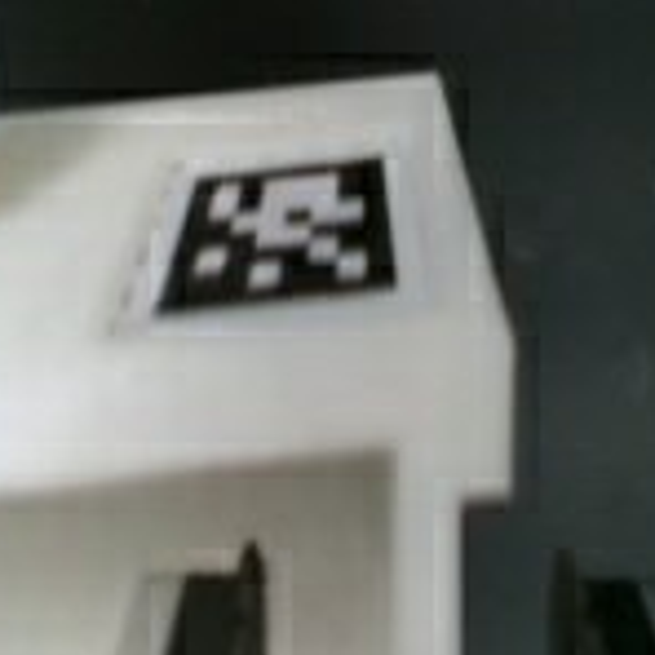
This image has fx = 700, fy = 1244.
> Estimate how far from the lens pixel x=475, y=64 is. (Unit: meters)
approx. 0.137 m
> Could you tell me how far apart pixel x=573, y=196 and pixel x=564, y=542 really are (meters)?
approx. 0.053 m
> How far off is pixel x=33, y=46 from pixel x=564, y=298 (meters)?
approx. 0.114 m
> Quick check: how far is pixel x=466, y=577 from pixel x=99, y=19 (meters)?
approx. 0.111 m
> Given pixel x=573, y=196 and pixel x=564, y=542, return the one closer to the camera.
pixel x=573, y=196
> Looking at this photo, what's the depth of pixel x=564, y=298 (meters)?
approx. 0.152 m
